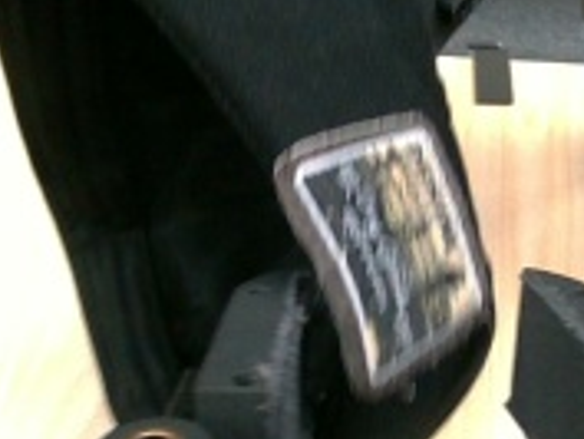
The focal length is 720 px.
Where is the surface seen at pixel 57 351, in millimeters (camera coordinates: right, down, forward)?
(-105, 60, 329)

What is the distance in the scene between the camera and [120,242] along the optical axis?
0.784ft

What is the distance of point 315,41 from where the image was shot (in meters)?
0.127

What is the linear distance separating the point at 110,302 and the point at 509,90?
10.74 inches

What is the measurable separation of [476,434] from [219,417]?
23.8 cm

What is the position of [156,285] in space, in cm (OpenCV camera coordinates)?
(-4.4, 2.2, 24.2)

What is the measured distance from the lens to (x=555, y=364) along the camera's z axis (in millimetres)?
88

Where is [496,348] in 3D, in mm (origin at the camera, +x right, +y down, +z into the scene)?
(91, 57, 309)

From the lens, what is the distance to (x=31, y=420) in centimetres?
30.8

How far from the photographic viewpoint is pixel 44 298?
349mm

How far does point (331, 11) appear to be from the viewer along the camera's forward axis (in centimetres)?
13.1

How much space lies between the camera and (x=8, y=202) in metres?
0.392

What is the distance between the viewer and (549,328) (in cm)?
9.0

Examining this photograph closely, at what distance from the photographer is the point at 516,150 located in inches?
15.11
